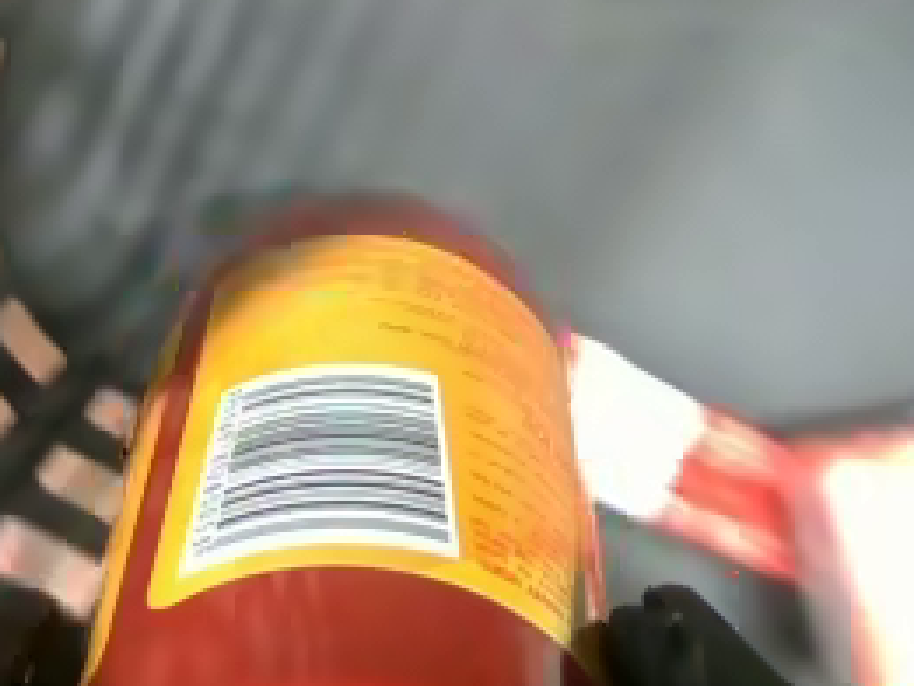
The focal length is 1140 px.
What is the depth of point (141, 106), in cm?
23.1
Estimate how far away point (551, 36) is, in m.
0.218
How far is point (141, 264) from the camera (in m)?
0.240
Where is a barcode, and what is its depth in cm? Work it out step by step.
Pixel: (327, 453)
Edges: (200, 474), (445, 455)
Apparent size = √((445 − 200)² + (474 − 455)²) = 246 px
True size ≈ 2.0 cm
Distance = focal length × true size / apparent size = 1140 × 2.0 / 246 = 9.3 cm
